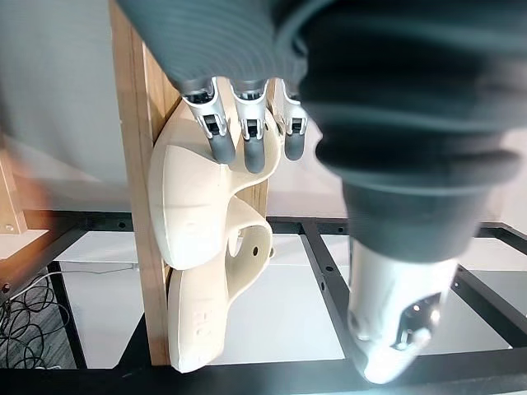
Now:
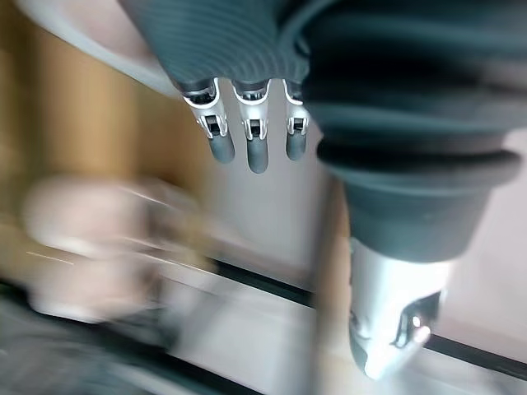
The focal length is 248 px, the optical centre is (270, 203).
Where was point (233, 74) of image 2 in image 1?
on the gripper
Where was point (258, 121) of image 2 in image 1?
moved
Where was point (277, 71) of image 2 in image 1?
on the gripper
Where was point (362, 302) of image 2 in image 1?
on the gripper
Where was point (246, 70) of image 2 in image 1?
on the gripper
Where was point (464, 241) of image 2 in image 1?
on the gripper
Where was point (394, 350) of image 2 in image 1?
on the gripper
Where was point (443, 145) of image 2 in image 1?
on the gripper
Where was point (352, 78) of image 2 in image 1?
on the gripper
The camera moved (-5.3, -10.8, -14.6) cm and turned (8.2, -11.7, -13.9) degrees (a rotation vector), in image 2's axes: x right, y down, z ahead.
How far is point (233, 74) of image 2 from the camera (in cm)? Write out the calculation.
Same point in image 1: it moves with the camera, so can't triangulate
Depth ~ 6.8 cm
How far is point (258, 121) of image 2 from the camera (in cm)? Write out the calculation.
Same point in image 1: it moved, so can't triangulate
Depth ~ 16.6 cm
